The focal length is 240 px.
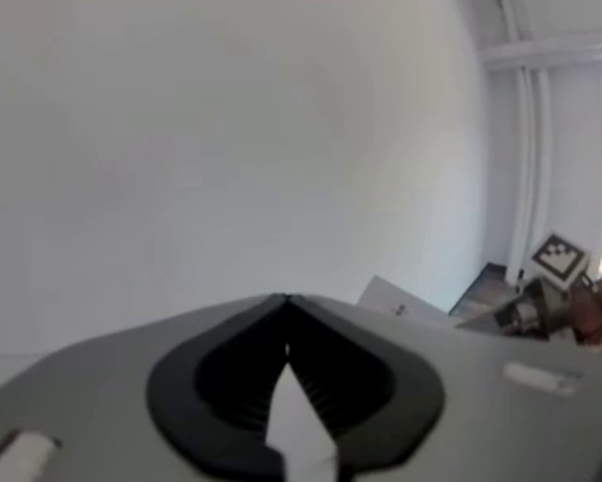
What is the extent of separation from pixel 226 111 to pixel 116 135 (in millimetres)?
200

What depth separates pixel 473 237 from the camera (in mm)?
1498

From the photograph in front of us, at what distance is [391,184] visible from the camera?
0.76 meters

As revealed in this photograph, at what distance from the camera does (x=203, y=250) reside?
0.45 meters

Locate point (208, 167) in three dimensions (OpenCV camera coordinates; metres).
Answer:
(-0.167, -0.128, 0.408)

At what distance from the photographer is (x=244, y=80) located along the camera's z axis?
0.40 metres

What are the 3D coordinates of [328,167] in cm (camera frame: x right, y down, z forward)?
(6.9, -17.7, 57.9)

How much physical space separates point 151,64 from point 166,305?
43.9 centimetres

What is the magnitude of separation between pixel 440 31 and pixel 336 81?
0.86 meters

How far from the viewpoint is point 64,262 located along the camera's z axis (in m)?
0.31

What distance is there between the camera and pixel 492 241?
5.977ft

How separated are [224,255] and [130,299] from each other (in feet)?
0.64

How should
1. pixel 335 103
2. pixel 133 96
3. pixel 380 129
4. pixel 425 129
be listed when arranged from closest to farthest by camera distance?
1. pixel 133 96
2. pixel 335 103
3. pixel 380 129
4. pixel 425 129

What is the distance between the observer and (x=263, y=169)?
1.560ft

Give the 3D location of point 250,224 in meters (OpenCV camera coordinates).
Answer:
(-0.102, -0.031, 0.492)

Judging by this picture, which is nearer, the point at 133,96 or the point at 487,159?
the point at 133,96

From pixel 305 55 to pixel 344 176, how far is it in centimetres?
31.5

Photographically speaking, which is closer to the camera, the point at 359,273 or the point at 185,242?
the point at 185,242

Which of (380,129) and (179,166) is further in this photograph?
(380,129)

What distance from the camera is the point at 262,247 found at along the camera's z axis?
1.720 feet

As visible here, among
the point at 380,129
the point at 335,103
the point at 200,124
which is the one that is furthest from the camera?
the point at 380,129

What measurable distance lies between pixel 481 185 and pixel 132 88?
1872 millimetres

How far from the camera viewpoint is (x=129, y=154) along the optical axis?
0.32 m
